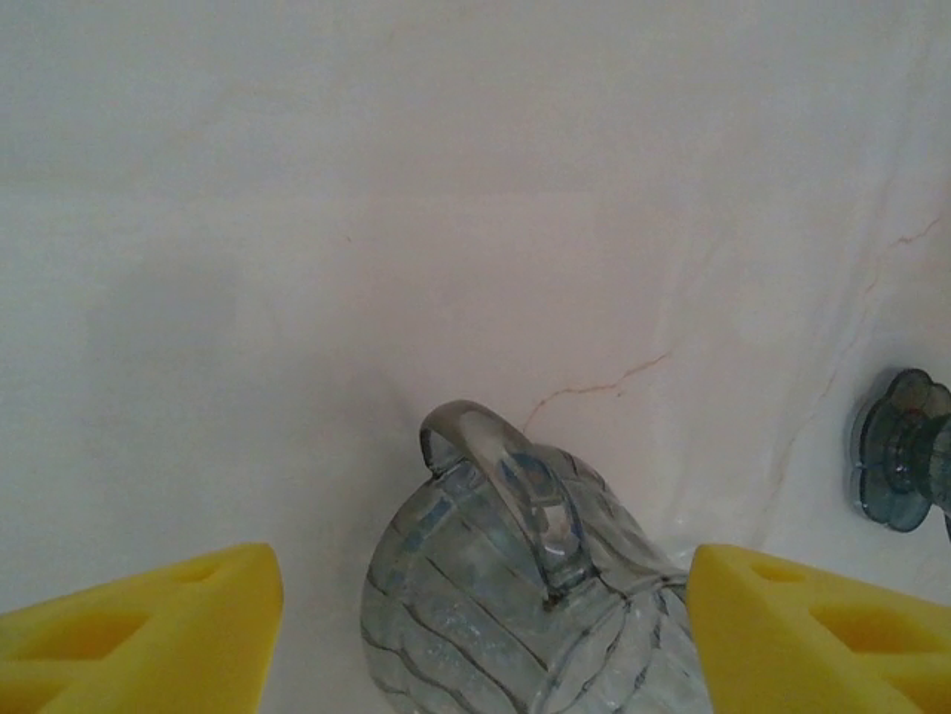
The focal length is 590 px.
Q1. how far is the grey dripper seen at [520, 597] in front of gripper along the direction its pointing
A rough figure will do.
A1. About 4 centimeters, forward only.

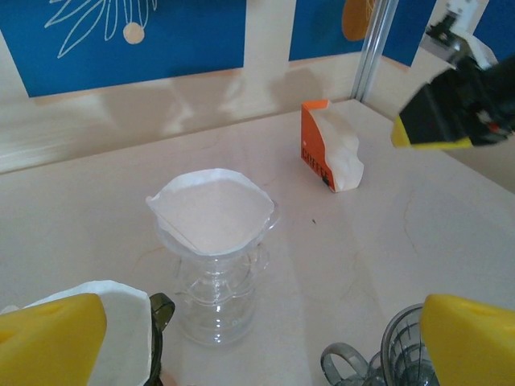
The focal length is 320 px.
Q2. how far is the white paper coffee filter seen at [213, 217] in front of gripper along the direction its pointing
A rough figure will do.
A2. About 18 centimeters, forward only.

